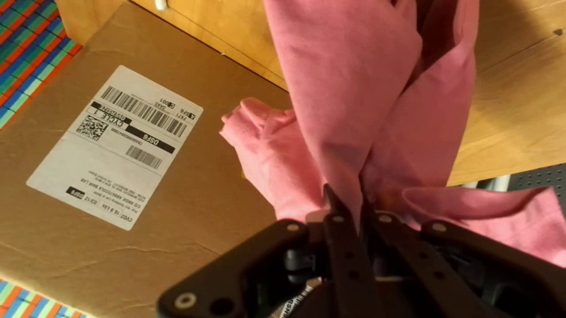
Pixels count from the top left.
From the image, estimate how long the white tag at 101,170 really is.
Roughly 6.0 in

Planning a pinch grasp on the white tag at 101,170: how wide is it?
Roughly 4.0 in

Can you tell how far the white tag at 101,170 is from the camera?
Roughly 12.5 in

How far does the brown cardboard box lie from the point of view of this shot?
Roughly 11.6 in

